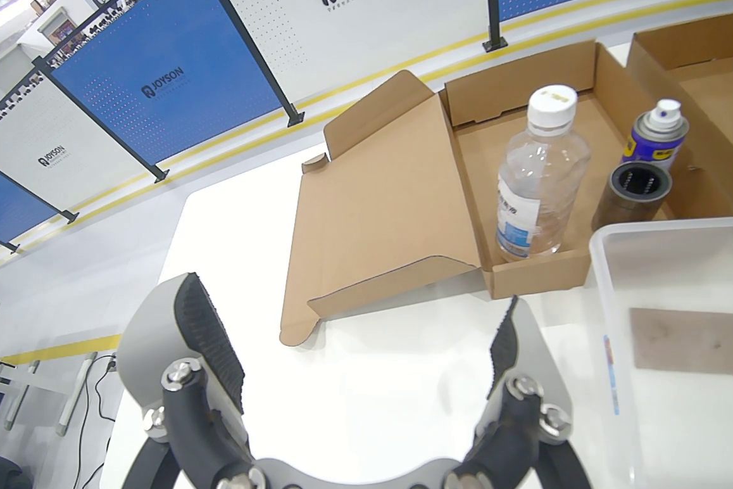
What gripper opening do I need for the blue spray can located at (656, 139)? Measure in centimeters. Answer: ~4.5 cm.
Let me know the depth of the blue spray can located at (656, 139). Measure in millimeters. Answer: ~252 mm.
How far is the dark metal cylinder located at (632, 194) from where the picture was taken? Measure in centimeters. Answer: ~26.0 cm.
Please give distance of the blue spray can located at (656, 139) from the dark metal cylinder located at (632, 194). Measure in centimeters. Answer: ~5.3 cm.
